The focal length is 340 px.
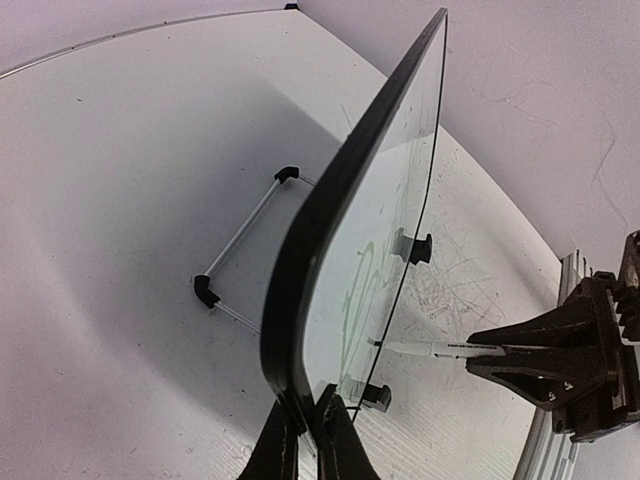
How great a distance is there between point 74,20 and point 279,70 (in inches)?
11.67

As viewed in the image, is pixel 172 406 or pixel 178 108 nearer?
pixel 172 406

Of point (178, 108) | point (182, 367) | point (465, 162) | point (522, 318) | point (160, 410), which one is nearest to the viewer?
point (160, 410)

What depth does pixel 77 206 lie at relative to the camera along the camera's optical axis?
0.23 meters

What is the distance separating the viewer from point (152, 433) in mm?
178

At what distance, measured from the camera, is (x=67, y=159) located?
245 millimetres

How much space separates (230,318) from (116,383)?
97 millimetres

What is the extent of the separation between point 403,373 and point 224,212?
0.21 m

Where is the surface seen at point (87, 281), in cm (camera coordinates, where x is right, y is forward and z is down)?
(-16.2, 20.8, 3.5)

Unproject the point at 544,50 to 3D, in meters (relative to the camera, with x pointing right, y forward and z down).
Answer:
(0.364, 0.392, -0.286)

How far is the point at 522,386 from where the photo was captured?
0.17 m

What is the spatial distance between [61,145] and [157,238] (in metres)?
0.14

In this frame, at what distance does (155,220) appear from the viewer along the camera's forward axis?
0.26m

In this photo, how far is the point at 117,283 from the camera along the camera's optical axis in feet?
0.72

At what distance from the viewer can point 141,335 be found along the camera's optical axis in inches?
8.19

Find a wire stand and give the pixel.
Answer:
(239, 230)

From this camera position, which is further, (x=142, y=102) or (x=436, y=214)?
(x=436, y=214)

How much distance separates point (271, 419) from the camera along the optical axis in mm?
75
